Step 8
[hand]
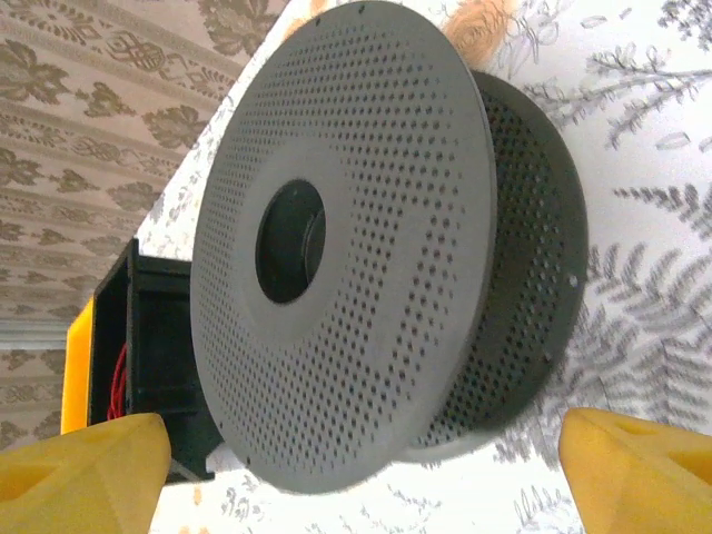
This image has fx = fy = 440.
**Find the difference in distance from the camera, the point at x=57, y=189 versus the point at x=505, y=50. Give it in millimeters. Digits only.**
313

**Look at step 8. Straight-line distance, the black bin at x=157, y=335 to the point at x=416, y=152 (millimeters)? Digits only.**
260

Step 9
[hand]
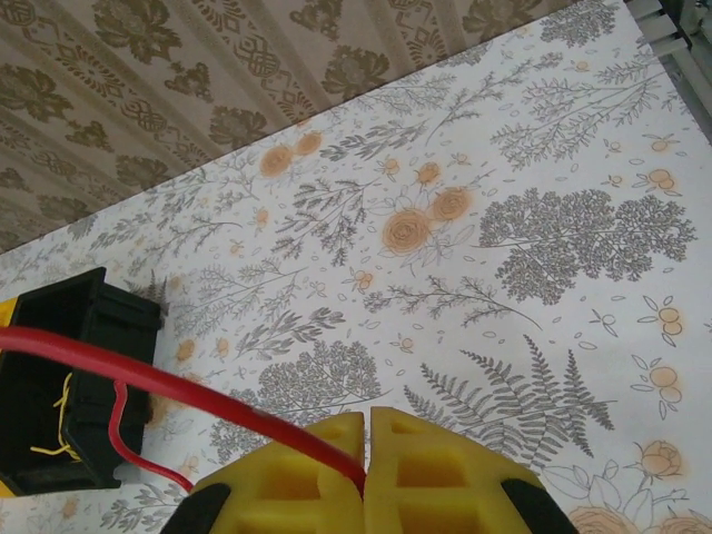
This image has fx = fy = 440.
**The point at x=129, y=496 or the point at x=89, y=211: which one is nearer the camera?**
point at x=129, y=496

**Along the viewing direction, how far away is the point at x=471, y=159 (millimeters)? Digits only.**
356

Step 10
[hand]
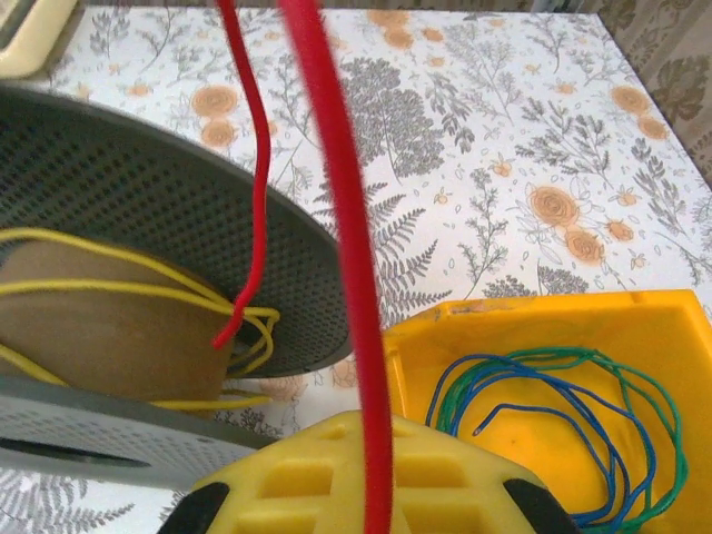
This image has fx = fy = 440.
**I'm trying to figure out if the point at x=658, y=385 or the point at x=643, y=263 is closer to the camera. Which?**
point at x=658, y=385

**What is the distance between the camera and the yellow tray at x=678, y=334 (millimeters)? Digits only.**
230

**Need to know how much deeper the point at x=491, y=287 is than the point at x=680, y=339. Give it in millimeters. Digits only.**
85

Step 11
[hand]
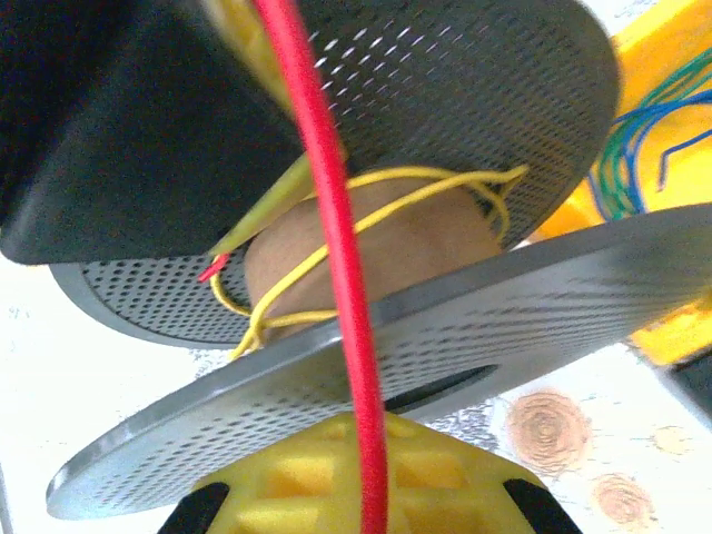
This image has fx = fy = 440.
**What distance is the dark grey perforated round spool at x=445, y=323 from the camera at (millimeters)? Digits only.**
69

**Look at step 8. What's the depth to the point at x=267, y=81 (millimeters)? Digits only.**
213

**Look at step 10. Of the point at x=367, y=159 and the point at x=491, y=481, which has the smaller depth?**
point at x=491, y=481

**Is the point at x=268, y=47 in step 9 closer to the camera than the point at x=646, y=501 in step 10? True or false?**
false

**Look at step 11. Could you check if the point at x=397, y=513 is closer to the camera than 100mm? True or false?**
true

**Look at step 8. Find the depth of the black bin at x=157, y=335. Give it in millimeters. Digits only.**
317

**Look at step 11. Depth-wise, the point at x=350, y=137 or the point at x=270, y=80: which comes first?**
point at x=270, y=80

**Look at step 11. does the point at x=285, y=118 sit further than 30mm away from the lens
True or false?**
true

